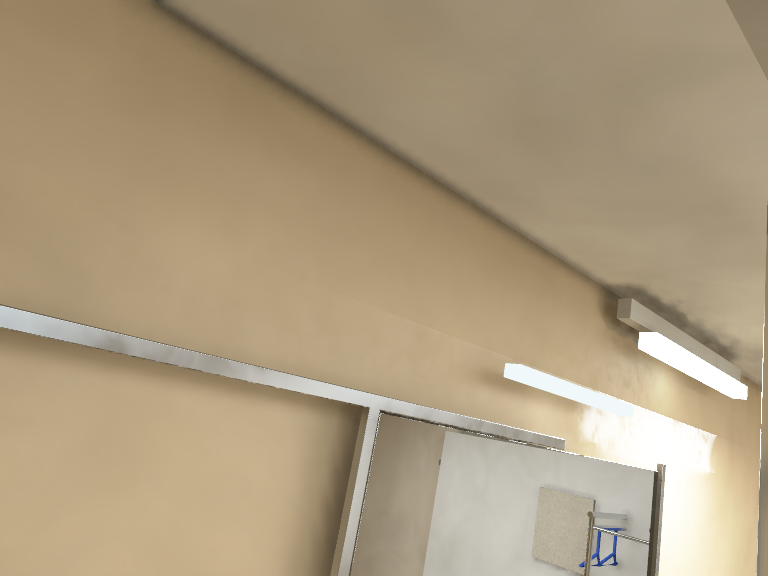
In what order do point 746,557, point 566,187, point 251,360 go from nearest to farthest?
point 251,360 < point 566,187 < point 746,557

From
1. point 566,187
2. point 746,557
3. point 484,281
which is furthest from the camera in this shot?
point 746,557

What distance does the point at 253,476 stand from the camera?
86.3 cm

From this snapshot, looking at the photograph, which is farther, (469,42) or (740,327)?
(740,327)

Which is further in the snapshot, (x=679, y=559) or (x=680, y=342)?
(x=679, y=559)

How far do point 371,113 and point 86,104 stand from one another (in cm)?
44.6

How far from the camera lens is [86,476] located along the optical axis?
706 millimetres

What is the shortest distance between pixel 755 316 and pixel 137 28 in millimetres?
1761

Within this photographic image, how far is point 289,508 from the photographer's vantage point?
2.963 feet

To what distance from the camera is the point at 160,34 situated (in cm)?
79.8

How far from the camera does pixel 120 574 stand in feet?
2.388

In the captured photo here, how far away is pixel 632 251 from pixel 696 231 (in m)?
0.186

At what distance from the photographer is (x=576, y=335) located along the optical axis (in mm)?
1544

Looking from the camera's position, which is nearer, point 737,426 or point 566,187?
point 566,187

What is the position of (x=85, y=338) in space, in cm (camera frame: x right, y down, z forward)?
(-34.5, 5.8, 64.5)

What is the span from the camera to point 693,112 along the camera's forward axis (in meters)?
0.807

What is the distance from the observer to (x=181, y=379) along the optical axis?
2.606ft

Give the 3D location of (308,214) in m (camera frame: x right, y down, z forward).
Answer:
(-0.129, -0.126, 0.956)

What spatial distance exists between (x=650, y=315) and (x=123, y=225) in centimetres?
147.4

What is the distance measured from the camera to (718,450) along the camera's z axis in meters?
2.262

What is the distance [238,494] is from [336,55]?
2.221 ft

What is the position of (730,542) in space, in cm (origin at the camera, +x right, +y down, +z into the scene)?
(143.1, 105.1, 230.6)

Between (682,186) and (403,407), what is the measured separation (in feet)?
2.114
